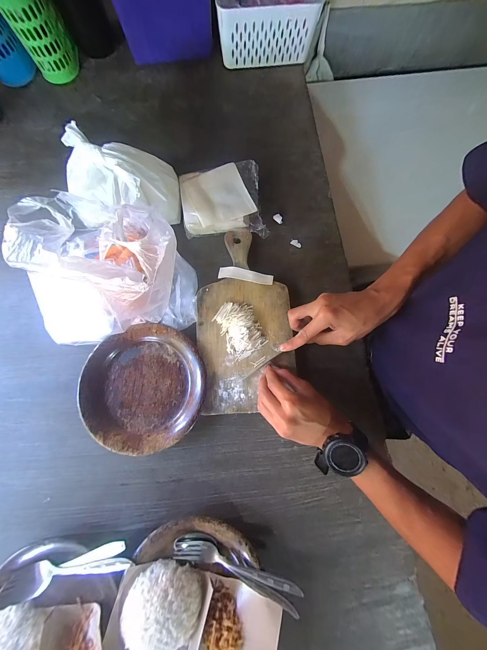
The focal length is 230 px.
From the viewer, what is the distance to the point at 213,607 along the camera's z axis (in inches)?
11.94

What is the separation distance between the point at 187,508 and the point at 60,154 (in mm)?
683

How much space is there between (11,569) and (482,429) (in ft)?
1.906

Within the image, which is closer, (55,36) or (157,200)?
(157,200)

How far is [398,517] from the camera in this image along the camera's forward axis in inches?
10.84

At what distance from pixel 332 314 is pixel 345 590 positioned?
0.393 metres

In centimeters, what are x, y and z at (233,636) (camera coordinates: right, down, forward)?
(-1.2, 39.4, 29.2)

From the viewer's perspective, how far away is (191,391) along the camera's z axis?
0.361 metres

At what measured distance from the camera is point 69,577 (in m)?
0.311

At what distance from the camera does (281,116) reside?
0.475m

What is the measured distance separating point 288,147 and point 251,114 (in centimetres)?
11.2

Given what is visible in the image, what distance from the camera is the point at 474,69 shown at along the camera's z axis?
2.156 feet

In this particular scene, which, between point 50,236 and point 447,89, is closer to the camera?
point 50,236

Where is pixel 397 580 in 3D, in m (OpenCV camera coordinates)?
(0.220, 0.365, 0.329)

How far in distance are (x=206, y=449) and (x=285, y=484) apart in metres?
0.132

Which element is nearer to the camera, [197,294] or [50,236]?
[50,236]

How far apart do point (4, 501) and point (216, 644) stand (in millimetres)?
355

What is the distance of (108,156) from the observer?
328mm

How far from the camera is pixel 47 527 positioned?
33.4 centimetres

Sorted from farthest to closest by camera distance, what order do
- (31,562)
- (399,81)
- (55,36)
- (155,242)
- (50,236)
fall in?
(399,81)
(55,36)
(31,562)
(50,236)
(155,242)

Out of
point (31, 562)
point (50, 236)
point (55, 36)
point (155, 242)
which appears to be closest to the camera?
point (155, 242)

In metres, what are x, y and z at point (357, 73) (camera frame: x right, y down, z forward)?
(0.316, -0.696, 0.639)

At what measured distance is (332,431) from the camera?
295 millimetres
